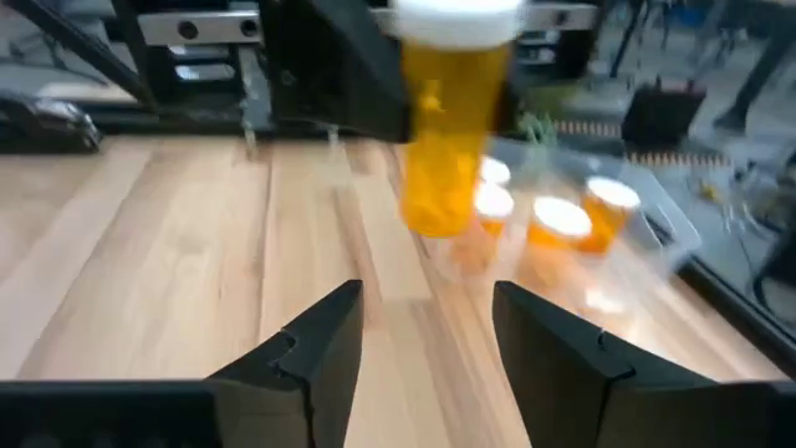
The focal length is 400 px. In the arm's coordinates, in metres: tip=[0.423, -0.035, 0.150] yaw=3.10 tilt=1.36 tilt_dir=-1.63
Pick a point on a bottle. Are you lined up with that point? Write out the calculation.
Bottle: at (454, 138)
Going straight down, the gripper lands at: (434, 293)
Gap right in the image ≈ 0.000 m
Gap up in the image ≈ 0.009 m
Image right, in the arm's axes = (cos(yaw), sin(yaw)) = (cos(3.10), sin(3.10)) = (-0.999, 0.042)
Image up, in the arm's axes = (-sin(yaw), cos(yaw)) = (-0.042, -0.999)
Move = gap right × image right + gap up × image up = 0.000 × (-0.999, 0.042) + 0.009 × (-0.042, -0.999) = (0.000, -0.009) m
Target = tip + move = (0.423, -0.035) + (0.000, -0.009) = (0.423, -0.044) m
Length of the move = √(0.000² + (-0.009)²) = 0.009 m
Lined up (within 0.02 m)? 0.009 < 0.02, so yes
